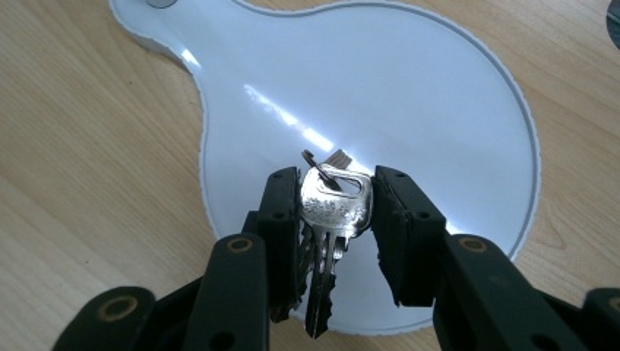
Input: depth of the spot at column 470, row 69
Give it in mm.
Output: 164mm
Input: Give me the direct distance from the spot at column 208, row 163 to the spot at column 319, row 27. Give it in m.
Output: 0.094m
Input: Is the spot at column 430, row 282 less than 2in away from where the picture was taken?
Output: no
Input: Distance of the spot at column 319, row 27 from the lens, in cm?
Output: 17.1cm
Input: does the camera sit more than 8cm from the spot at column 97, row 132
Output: yes
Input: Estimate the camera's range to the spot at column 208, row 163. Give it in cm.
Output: 16.2cm
